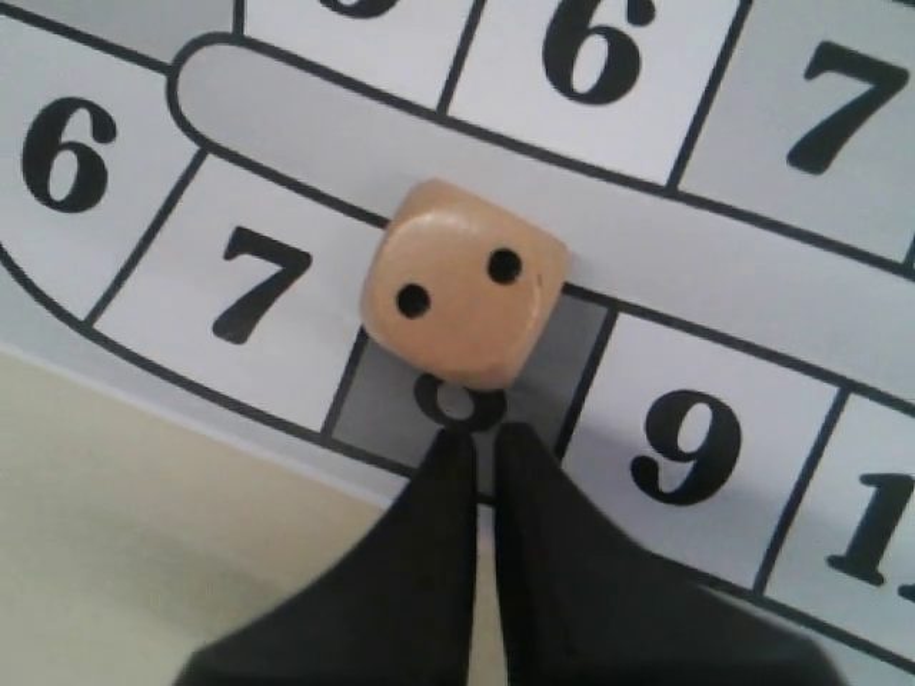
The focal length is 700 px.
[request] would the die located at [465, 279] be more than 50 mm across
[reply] no
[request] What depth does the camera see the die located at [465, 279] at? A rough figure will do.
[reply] 11 cm
